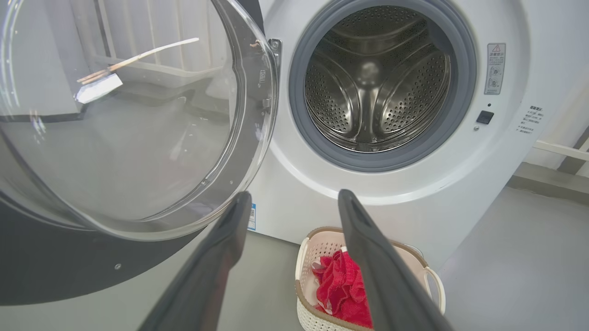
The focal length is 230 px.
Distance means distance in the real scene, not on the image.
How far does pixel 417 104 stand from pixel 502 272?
2.044 ft

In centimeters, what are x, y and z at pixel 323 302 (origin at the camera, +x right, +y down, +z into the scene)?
(6.2, 29.3, 52.1)

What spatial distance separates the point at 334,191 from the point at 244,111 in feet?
1.002

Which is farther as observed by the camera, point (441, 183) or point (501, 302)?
point (501, 302)

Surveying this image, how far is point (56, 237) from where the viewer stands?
7.67 inches

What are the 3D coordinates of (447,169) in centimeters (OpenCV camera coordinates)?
(31.8, -1.6, 46.8)

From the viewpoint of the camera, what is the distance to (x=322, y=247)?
60.3 centimetres

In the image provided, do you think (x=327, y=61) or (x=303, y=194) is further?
(x=327, y=61)

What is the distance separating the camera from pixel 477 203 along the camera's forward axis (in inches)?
18.62

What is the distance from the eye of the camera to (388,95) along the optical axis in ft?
2.449

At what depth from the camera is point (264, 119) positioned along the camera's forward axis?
1.115ft

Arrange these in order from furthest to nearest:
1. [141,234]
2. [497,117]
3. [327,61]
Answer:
[327,61], [497,117], [141,234]

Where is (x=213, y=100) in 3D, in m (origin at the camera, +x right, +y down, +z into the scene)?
(-0.124, -0.114, 0.329)

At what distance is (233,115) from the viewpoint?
360 millimetres

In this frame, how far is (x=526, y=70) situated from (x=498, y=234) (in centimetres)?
78.7

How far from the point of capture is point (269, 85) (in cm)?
31.0

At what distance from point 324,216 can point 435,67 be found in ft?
1.855

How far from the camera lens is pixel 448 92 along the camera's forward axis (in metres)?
0.408

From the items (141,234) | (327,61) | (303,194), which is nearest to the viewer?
(141,234)

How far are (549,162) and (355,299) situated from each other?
1.682m

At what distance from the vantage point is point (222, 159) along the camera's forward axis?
0.370m

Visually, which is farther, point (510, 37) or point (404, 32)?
point (404, 32)

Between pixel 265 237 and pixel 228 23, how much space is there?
59.0 cm
